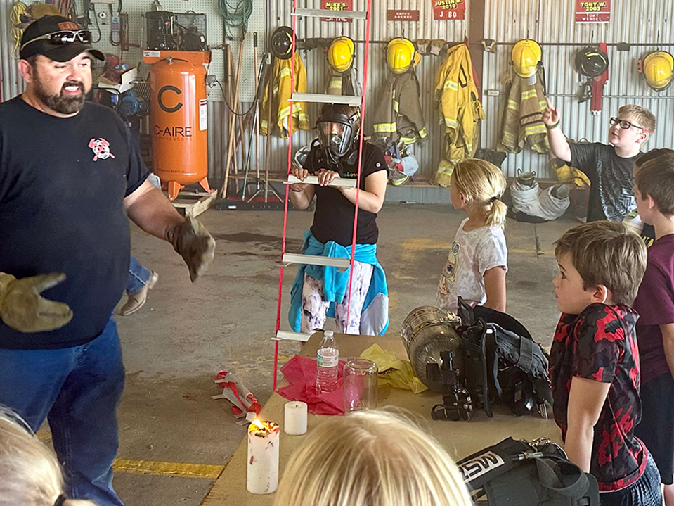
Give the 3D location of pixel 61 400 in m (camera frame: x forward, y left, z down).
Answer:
(3.35, 0.98, 0.52)

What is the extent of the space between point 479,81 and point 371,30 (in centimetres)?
144

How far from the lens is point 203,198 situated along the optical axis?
36.0ft

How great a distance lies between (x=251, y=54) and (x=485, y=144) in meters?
3.08

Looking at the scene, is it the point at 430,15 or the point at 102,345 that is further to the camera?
the point at 430,15

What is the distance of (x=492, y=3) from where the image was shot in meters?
11.4

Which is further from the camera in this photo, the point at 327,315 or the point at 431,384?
the point at 327,315

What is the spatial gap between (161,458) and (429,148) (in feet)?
25.0

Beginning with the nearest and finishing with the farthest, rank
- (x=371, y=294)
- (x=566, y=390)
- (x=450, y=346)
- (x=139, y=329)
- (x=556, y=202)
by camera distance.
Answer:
1. (x=566, y=390)
2. (x=450, y=346)
3. (x=371, y=294)
4. (x=139, y=329)
5. (x=556, y=202)

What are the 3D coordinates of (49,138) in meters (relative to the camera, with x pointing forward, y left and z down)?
(3.13, 0.96, -0.38)

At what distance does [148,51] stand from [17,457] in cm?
950

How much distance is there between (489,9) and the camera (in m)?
11.4

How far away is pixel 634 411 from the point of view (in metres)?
2.90

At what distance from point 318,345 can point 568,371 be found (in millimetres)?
1406

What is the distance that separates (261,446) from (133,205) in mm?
1258

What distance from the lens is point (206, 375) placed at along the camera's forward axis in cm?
595

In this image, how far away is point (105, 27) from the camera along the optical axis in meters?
11.9

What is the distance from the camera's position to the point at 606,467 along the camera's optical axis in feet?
9.49

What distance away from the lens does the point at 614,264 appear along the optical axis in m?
2.85

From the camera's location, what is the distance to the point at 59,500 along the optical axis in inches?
64.7

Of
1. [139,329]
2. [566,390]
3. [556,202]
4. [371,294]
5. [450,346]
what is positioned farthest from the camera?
[556,202]

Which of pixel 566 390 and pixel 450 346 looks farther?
pixel 450 346

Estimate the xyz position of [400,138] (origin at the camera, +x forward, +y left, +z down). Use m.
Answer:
(11.49, -0.77, -1.38)
